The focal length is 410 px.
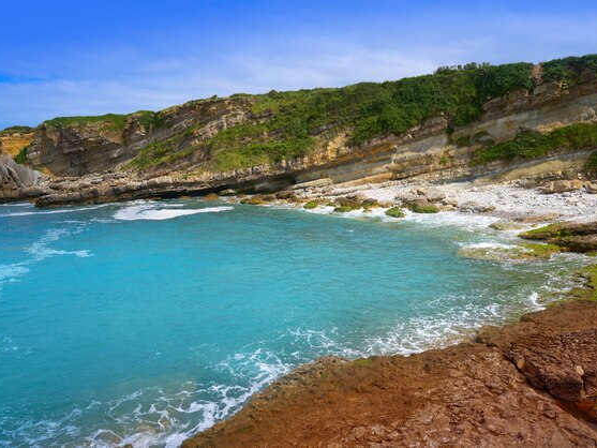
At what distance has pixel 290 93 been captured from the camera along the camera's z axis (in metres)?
60.8

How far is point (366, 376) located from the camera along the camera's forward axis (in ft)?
29.4

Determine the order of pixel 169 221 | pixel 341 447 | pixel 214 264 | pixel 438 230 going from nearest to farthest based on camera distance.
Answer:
pixel 341 447, pixel 214 264, pixel 438 230, pixel 169 221

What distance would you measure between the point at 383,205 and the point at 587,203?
13711 mm

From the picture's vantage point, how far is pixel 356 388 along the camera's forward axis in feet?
28.0

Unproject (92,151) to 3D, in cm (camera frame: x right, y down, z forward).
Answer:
(-2995, -1056, 6062)

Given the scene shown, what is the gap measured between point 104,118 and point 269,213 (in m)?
40.9

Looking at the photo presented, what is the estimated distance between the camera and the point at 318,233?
25.6m

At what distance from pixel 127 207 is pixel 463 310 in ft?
124

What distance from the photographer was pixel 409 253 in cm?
1969

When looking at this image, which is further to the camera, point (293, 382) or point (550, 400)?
point (293, 382)

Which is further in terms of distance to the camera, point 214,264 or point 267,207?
point 267,207

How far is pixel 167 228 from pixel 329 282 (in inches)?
668

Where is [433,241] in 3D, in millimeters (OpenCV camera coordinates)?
(7195, 939, 21474)

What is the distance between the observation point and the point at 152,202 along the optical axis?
153ft

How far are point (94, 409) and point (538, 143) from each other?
3471 centimetres

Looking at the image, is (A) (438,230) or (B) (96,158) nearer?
(A) (438,230)

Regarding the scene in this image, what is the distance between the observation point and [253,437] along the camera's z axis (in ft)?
24.2

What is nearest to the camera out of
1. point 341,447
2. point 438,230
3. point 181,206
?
point 341,447

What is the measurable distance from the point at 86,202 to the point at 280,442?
47.2 meters

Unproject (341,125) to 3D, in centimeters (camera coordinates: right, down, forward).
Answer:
(455, -1035, 4293)

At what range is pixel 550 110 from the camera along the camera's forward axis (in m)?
33.1

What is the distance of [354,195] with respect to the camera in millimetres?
35130
